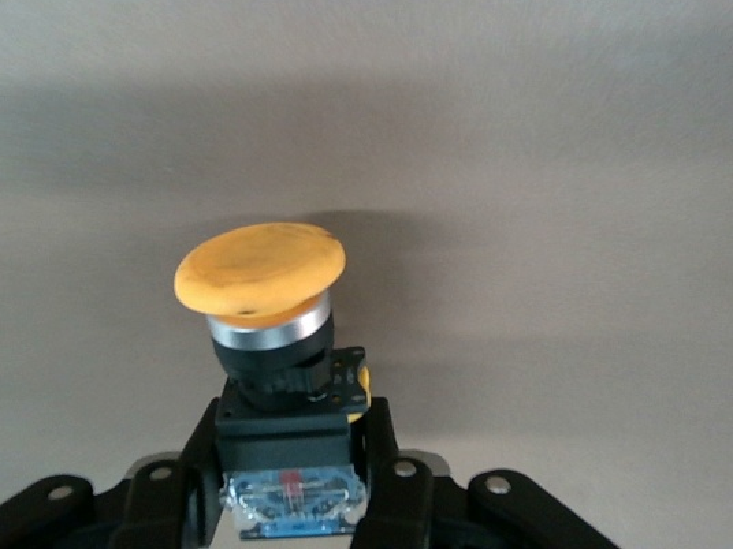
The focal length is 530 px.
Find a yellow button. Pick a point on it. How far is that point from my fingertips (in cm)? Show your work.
Where the fingertips would meet: pixel (299, 427), depth ≈ 16.4 cm
Yellow button: pixel (248, 275), depth ≈ 11.1 cm
Forward = object depth - fingertip depth = 11.1 - 16.4 = -5.3 cm
Right of the fingertips ≈ -0.7 cm
Down from the fingertips ≈ -5.2 cm
Straight-line distance = sqrt(forward^2 + right^2 + down^2) = sqrt((-5.3)^2 + (-0.7)^2 + (-5.2)^2) = 7.5 cm
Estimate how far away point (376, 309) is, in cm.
15.9
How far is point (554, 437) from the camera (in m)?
0.17
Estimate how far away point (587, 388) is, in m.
0.16
